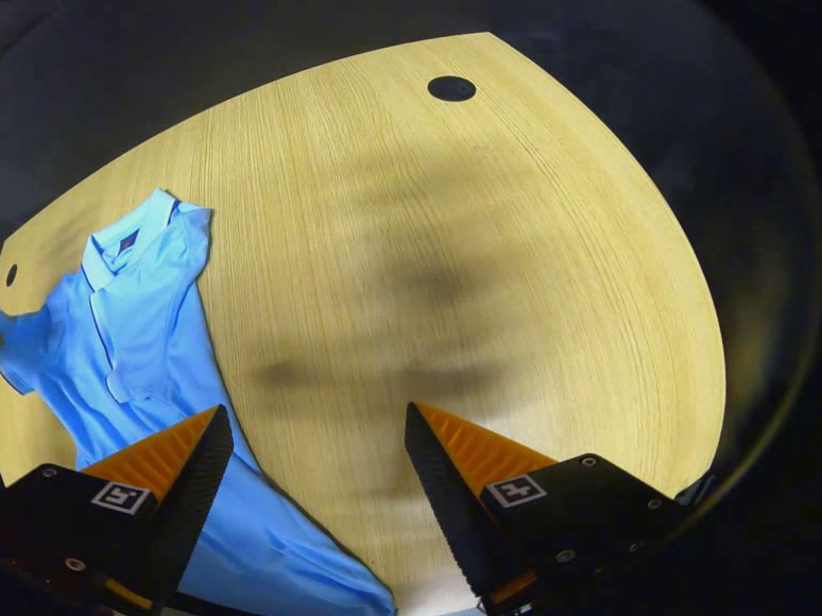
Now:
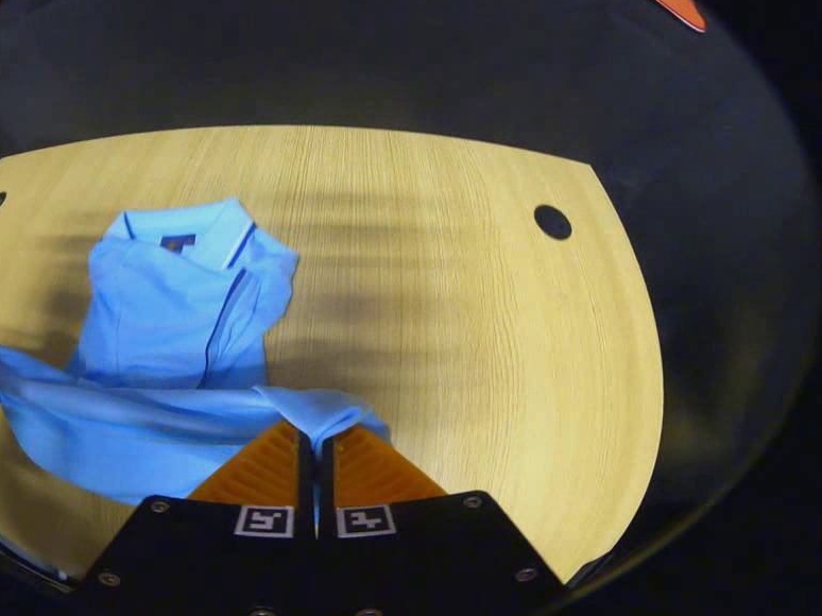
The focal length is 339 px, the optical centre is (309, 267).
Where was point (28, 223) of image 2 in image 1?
[38, 280]
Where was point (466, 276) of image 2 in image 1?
[361, 168]
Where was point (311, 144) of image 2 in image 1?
[213, 121]
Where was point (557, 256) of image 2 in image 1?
[463, 115]
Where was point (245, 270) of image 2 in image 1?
[166, 234]
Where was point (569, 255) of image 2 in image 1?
[478, 109]
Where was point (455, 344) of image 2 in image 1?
[361, 232]
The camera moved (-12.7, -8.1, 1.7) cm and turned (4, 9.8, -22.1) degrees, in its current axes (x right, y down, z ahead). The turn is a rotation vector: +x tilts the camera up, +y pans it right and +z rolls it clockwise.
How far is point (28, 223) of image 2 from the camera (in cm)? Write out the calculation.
Match in image 1: (38, 280)
Lens distortion: too large to triangulate
Depth ≈ 38.6 cm
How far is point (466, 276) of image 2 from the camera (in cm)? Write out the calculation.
Match in image 1: (361, 168)
Lens distortion: too large to triangulate
Depth ≈ 31.3 cm
